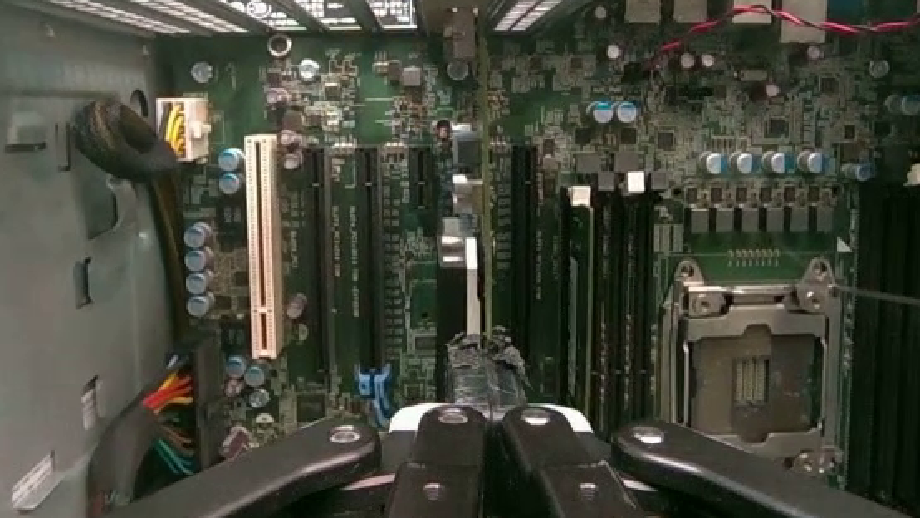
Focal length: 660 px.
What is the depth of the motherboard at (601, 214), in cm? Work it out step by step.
True size ≈ 27.6 cm
Edge pixels: (184, 187), (860, 232)
Size in the image = √((860 - 184)² + (232 - 187)²) = 677 px
Distance from the camera = focal length × true size / size in the image = 660 × 27.6 / 677 = 26.9 cm
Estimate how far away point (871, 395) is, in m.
0.273
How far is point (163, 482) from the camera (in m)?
0.233
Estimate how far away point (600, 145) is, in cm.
26.2
